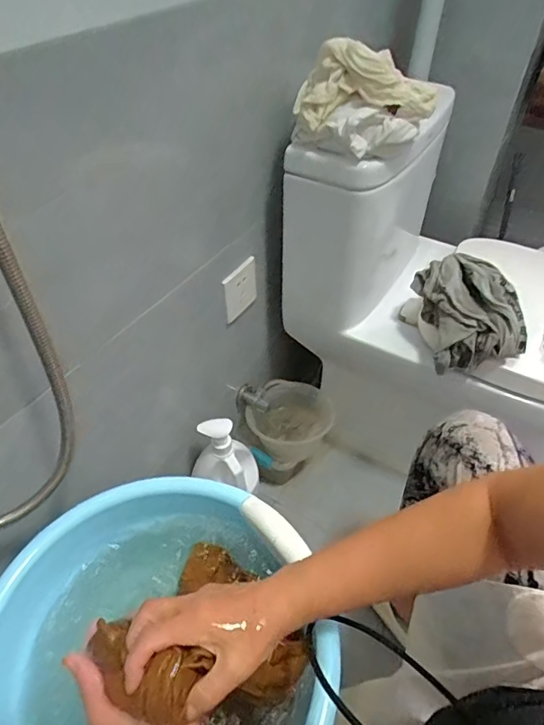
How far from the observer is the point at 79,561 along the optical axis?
0.550 metres

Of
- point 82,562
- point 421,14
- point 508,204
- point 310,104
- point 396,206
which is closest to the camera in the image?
point 82,562

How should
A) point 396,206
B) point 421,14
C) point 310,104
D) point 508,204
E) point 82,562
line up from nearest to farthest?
point 82,562
point 310,104
point 421,14
point 396,206
point 508,204

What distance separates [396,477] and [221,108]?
832 mm

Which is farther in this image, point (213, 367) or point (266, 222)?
point (213, 367)

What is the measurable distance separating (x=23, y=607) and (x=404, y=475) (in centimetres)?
82.1

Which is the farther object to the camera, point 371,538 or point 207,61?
point 207,61

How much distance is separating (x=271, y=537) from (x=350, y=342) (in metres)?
0.427

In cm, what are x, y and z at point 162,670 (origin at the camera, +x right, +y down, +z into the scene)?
(-8.7, 24.3, 37.5)

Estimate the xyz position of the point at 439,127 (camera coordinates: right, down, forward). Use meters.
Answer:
(0.297, -0.417, 0.843)

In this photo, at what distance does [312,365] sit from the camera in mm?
991

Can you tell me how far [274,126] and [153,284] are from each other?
383 mm

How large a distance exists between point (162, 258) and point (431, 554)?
0.685 meters

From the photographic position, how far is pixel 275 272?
843mm

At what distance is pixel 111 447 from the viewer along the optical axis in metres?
1.010

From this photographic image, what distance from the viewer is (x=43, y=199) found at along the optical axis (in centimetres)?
83.3

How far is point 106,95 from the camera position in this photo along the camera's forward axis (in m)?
0.750

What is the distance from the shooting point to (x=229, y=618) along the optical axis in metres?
0.389

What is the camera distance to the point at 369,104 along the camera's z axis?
599mm

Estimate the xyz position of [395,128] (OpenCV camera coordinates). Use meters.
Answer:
(0.156, -0.297, 0.602)

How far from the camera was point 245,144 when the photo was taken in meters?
0.704

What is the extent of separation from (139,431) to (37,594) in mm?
524
